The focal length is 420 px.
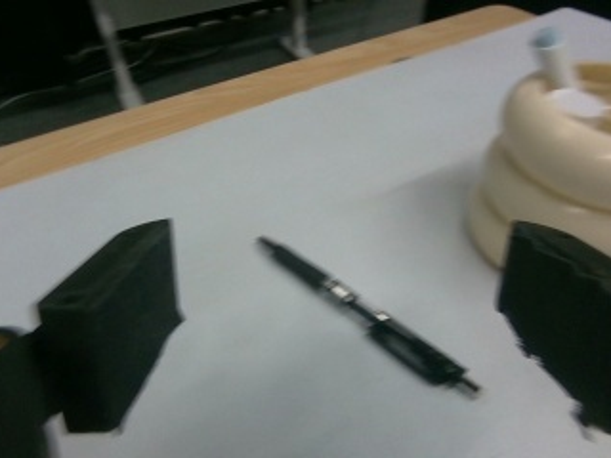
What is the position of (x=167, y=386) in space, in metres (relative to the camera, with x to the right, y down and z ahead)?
(-0.069, 0.078, 0.203)

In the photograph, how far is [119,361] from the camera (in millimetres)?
70

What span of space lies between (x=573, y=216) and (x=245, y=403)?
18.2 centimetres

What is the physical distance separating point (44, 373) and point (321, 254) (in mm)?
202

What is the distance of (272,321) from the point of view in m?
0.228

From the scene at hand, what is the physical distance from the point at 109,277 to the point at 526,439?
0.643ft

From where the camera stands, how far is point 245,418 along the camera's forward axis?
193mm

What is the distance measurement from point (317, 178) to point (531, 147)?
15.0 centimetres

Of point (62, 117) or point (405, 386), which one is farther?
point (62, 117)

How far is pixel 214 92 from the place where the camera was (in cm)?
44.0

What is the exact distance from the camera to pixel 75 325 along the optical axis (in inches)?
2.46

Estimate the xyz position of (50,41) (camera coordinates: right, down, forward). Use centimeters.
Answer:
(-85.5, -63.1, 136.8)

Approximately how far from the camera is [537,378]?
20.5 cm

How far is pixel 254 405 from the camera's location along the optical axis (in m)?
0.197

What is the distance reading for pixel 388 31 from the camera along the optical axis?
2.039m

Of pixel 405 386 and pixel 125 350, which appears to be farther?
pixel 405 386

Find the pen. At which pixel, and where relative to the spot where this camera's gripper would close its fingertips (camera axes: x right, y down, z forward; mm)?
[367,315], offset (26, 40, 112)

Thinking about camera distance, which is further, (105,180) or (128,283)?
(105,180)
